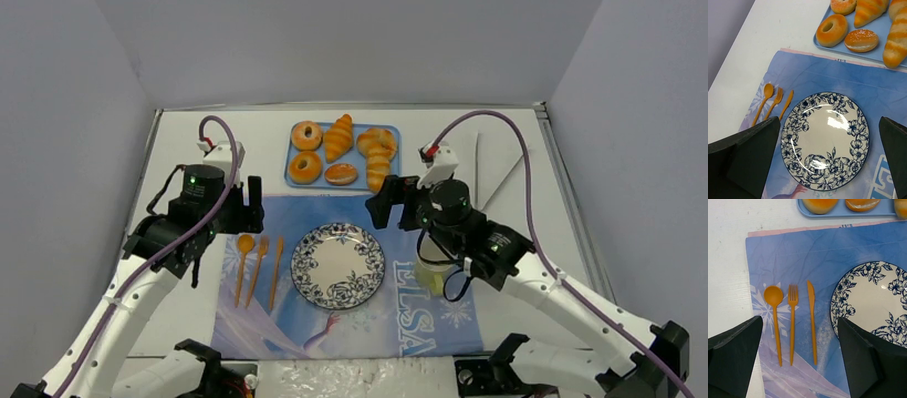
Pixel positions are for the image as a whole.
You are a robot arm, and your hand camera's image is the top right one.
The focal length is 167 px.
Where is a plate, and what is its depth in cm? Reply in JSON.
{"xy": [826, 140], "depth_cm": 38.3}
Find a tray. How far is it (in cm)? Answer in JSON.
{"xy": [874, 56], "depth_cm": 41.0}
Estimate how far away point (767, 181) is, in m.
0.412
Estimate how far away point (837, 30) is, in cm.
43.5
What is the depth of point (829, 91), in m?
0.424
